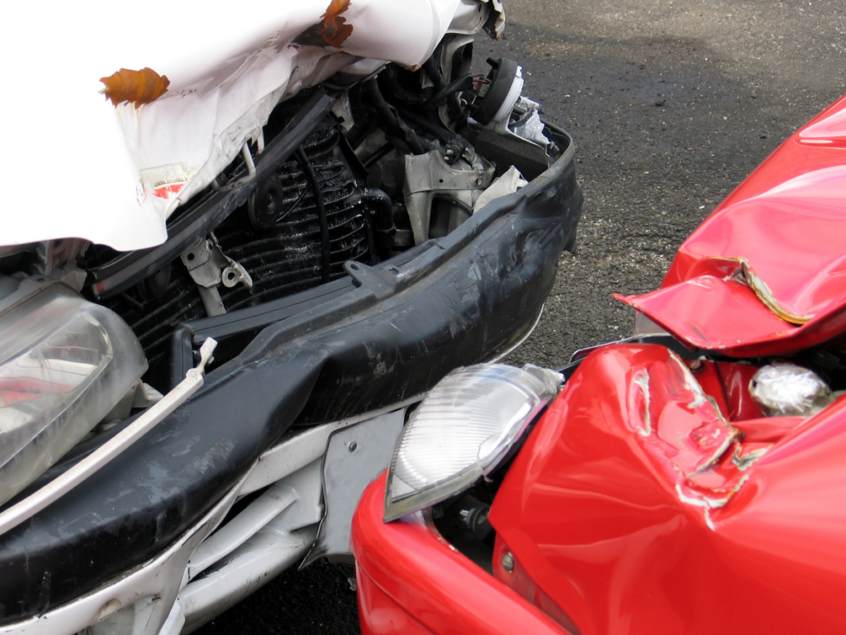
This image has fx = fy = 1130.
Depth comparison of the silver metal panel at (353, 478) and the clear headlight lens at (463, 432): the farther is the silver metal panel.
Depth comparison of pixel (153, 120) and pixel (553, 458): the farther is pixel (153, 120).
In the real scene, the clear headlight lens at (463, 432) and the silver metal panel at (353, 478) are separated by 0.33 m, point to point.
